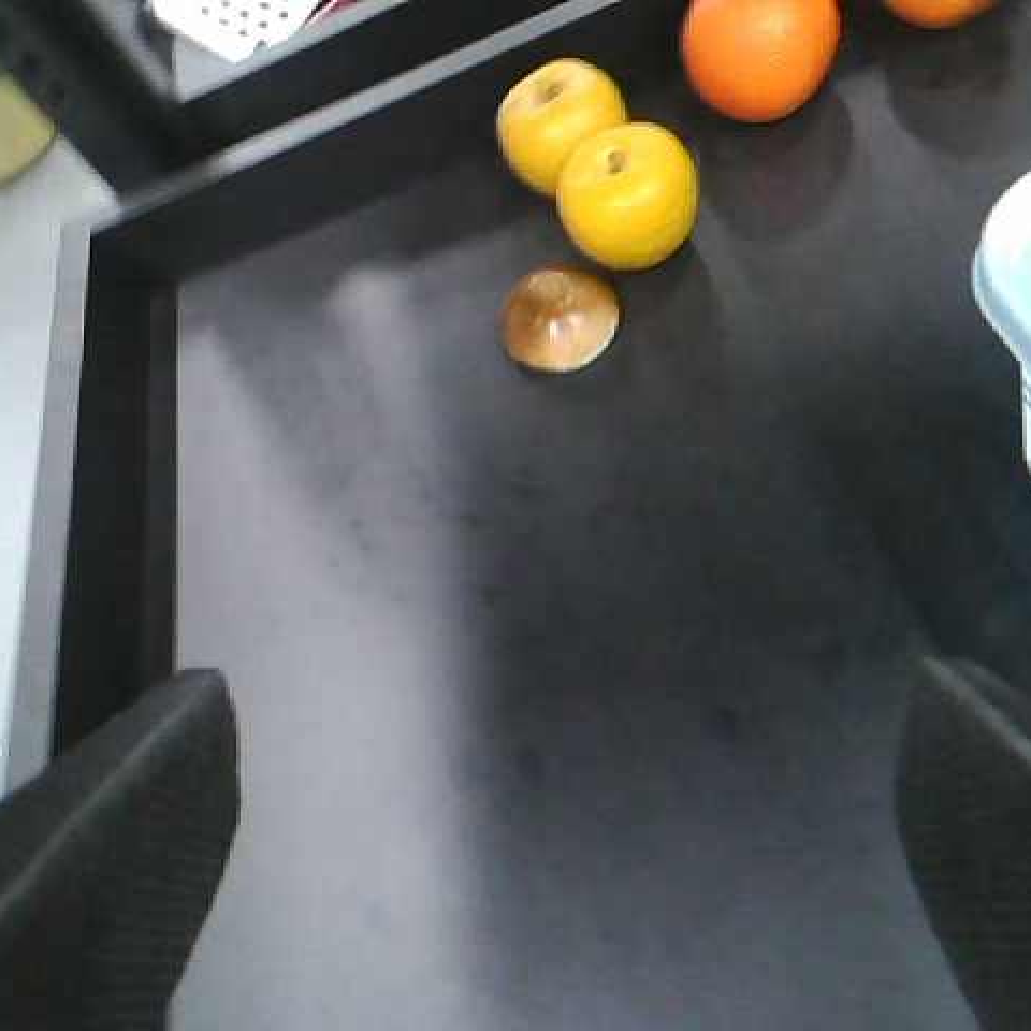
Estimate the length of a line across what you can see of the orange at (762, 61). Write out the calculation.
Real size ≈ 8.8 cm
Edges: (684, 61), (832, 61)
Size in pixels = 832 − 684 = 148 px
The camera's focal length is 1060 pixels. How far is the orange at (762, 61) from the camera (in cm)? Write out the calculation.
Depth = focal length × real size / size in pixels = 1060 × 8.8 / 148 = 63.0 cm
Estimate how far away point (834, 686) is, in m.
0.47
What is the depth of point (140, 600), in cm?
60.1
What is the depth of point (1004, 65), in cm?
64.3
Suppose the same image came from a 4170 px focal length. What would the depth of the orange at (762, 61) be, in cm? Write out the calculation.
Depth = focal length × real size / size in pixels = 4170 × 8.8 / 148 = 247.9 cm
